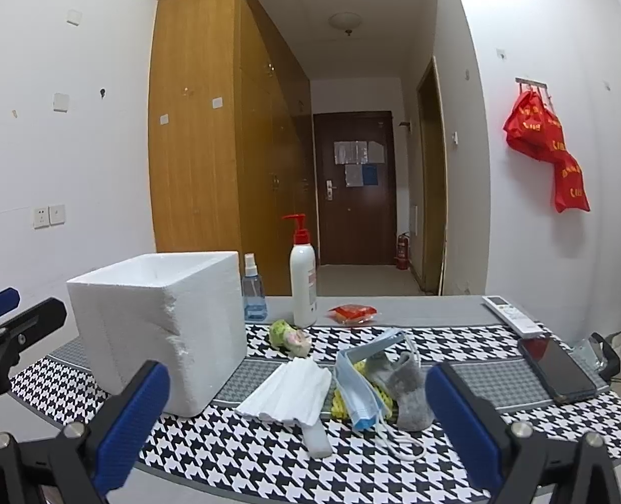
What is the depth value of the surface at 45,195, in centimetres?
Approx. 92.5 cm.
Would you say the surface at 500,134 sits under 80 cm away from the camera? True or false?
False.
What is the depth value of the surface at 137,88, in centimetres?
Approx. 144.1 cm.
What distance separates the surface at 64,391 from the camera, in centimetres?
Approx. 30.7 cm.
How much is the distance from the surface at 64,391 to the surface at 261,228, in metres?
Approx. 1.701 m.
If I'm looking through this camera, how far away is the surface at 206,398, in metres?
Approx. 0.313 m.
